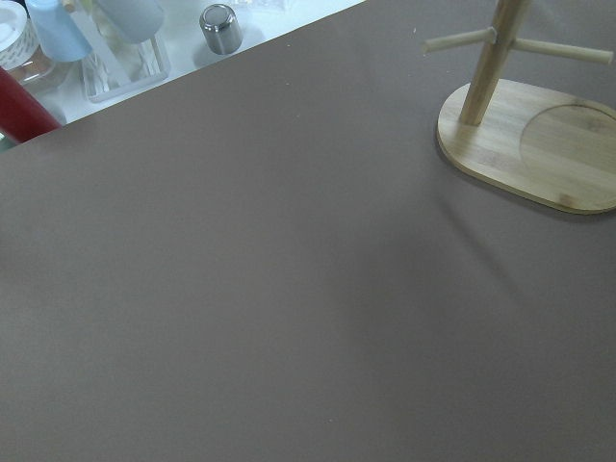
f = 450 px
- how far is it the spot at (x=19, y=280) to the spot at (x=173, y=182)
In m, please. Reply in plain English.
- Straight-line distance, the spot at (x=19, y=280) to the spot at (x=173, y=182): 0.199 m.
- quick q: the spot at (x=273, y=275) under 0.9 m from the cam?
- yes
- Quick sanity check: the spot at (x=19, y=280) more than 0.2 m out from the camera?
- yes
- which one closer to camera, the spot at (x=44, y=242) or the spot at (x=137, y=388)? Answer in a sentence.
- Of the spot at (x=44, y=242) and the spot at (x=137, y=388), the one in front from the camera's view is the spot at (x=137, y=388).
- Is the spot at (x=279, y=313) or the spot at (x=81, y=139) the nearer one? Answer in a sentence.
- Between the spot at (x=279, y=313) and the spot at (x=81, y=139), the lens is nearest to the spot at (x=279, y=313).
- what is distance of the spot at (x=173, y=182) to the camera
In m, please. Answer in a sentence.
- From the lens, the spot at (x=173, y=182) is about 0.519 m away.
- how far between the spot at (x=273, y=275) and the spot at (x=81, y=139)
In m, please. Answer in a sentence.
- Measured in 3D, the distance from the spot at (x=273, y=275) to the spot at (x=81, y=139) is 0.310 m.
